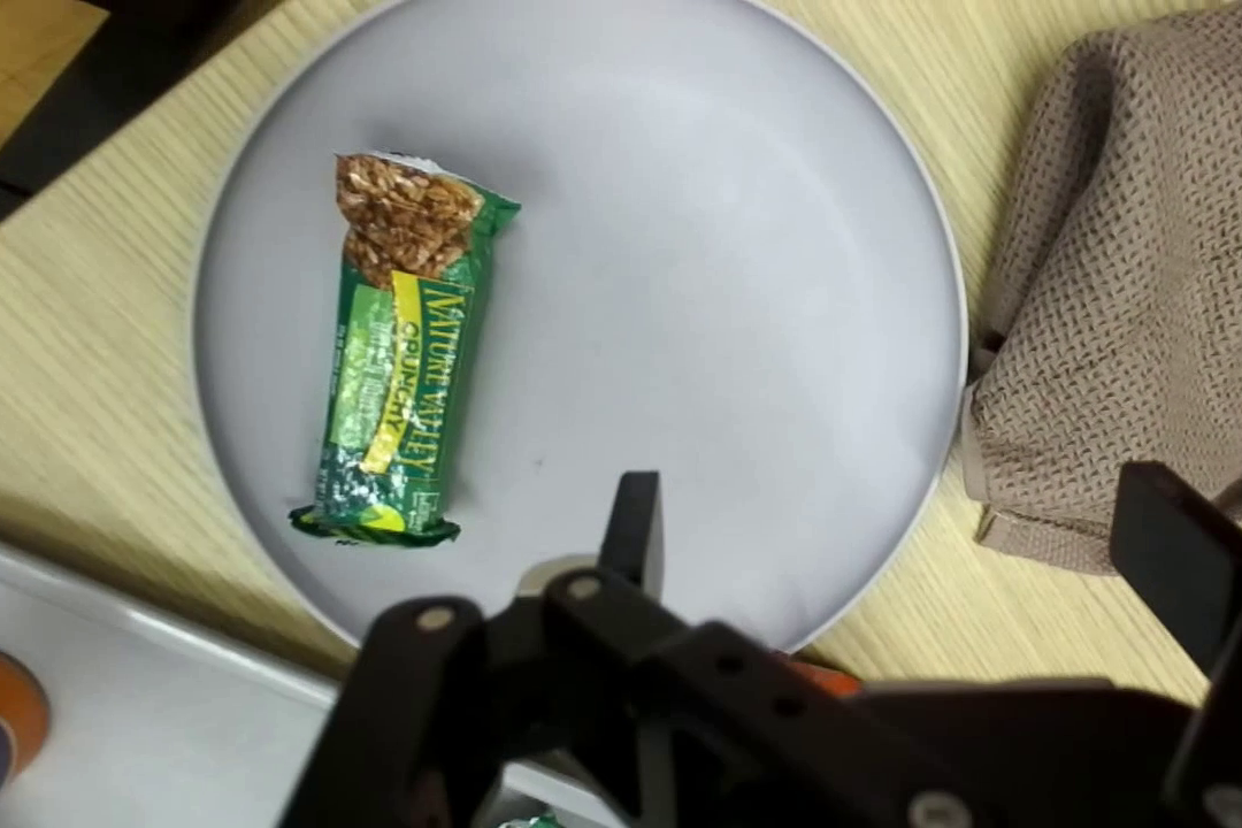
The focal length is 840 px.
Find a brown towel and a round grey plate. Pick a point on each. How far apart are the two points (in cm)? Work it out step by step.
Brown towel: at (1171, 276), depth: about 28.1 cm
Round grey plate: at (679, 300), depth: about 30.3 cm
Difference across the image: about 16.6 cm
Depth difference = 30.3 - 28.1 = 2.2 cm
Total distance = sqrt(difference across the image^2 + depth difference^2) = sqrt(16.6^2 + 2.2^2) = 16.7 cm
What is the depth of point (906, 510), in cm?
32.8
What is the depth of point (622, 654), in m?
0.097
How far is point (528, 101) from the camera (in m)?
0.279
